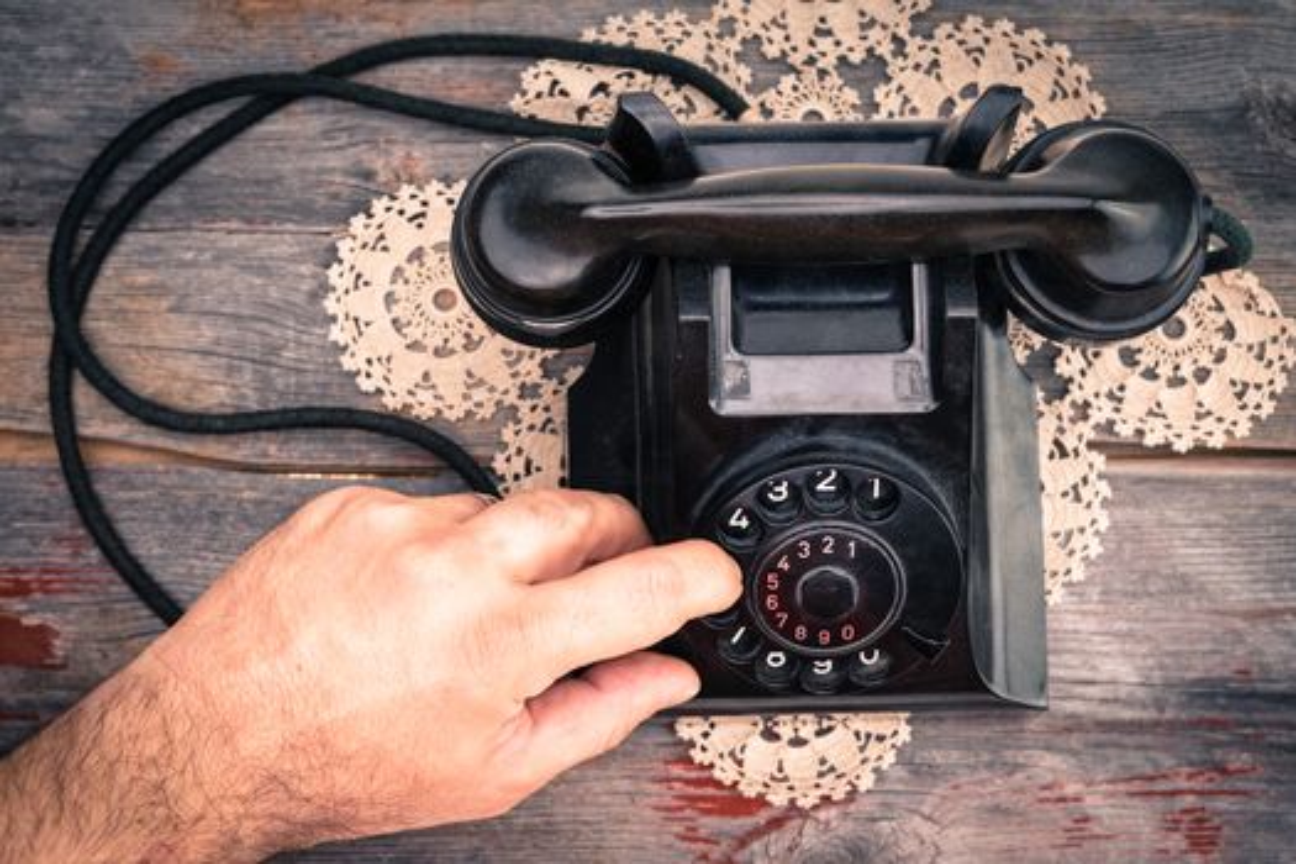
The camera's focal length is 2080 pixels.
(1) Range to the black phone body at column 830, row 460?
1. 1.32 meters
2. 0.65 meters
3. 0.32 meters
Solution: 2.
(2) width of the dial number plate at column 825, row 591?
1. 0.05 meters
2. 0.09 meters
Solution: 1.
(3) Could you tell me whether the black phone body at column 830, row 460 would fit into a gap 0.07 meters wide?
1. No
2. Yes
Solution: 1.
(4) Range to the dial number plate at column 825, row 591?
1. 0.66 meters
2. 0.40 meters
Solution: 1.
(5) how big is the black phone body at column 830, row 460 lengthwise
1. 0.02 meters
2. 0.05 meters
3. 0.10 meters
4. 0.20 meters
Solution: 4.
